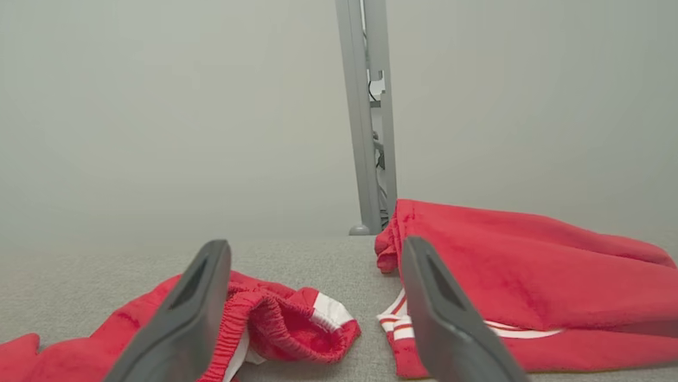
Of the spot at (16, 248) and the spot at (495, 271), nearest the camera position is the spot at (495, 271).
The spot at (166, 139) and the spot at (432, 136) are 0.463 m apart.
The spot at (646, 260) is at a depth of 0.319 m.
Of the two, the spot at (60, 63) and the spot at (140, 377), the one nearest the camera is the spot at (140, 377).
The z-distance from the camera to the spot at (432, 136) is 0.702 m.
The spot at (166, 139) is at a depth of 0.755 m.
